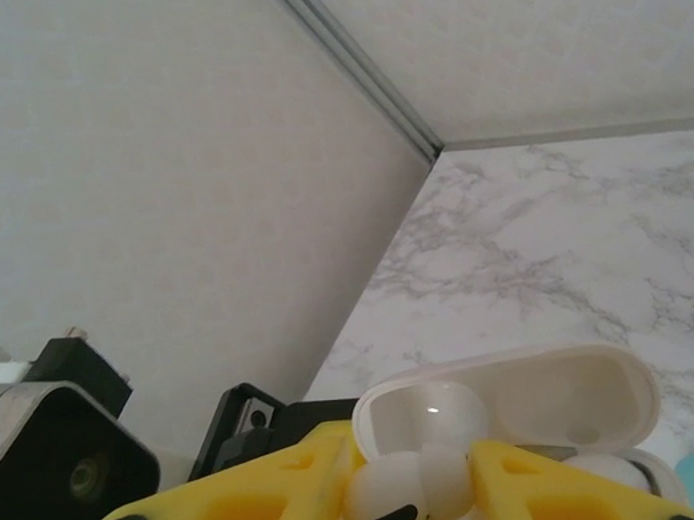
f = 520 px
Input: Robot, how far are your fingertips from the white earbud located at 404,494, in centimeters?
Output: 1.1 centimeters
